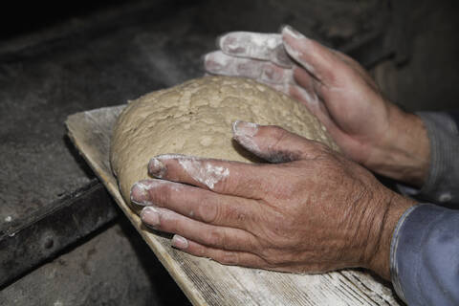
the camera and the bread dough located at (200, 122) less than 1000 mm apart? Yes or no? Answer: Yes
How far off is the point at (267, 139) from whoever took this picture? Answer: 47.3 cm
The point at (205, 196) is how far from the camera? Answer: 45.2 cm
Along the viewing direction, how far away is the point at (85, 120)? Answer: 60.9 cm
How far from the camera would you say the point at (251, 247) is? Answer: 47.4 cm
